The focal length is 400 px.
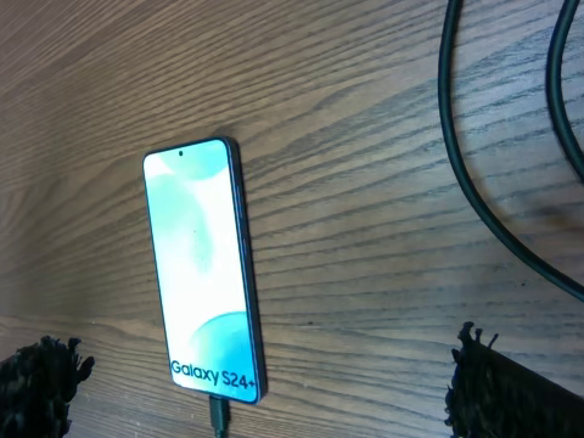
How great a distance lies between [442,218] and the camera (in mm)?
178

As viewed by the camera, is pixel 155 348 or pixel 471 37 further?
pixel 155 348

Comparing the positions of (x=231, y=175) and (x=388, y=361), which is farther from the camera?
(x=231, y=175)

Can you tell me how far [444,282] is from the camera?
0.593 ft

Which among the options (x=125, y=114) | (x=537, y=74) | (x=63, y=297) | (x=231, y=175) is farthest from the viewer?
(x=63, y=297)

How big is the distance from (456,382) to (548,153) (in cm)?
10.5

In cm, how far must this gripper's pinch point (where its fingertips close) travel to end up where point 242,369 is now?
14.9

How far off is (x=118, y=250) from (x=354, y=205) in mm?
189

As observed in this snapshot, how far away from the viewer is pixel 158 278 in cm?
26.2

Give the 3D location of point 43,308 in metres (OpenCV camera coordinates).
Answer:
(-0.233, 0.084, 0.354)

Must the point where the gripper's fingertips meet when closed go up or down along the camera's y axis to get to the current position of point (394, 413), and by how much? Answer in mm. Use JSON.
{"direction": "down", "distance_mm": 62}

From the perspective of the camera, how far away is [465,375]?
94 mm

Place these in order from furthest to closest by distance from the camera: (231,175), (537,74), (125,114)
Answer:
(125,114) > (231,175) > (537,74)

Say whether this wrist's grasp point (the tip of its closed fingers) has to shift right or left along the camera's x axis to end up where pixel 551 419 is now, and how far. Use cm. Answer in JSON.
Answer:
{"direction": "right", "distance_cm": 4.9}

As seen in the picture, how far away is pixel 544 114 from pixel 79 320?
35.0 centimetres

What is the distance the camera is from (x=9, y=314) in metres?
0.39

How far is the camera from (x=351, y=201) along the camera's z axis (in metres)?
0.20

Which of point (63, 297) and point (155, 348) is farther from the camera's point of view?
point (63, 297)

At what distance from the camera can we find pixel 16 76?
33.5cm

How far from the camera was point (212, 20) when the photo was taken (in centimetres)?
22.5

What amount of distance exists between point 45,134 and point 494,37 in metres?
0.33

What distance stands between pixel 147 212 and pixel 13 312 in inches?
9.74

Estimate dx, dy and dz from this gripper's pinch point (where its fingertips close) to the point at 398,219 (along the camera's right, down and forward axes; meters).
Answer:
(0.055, -0.034, 0.093)

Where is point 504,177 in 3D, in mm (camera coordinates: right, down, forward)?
(86, -17, 165)

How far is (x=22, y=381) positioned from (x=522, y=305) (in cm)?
17.4

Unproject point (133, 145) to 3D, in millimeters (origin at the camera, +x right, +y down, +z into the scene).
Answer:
(-111, -52, 270)

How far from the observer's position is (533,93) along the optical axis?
15.7cm
